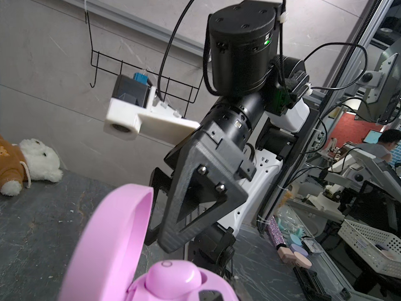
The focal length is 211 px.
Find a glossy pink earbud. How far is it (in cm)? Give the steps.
Location: (173, 278)
Edges: (145, 279), (202, 279)
Span in the image = 202 - 145 = 57 px
True span: about 2.1 cm
Distance from the camera = focal length * true span / span in the image = 211 * 2.1 / 57 = 7.8 cm
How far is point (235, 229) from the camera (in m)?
0.45
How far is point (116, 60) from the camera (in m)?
0.65
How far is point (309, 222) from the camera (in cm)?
125.9
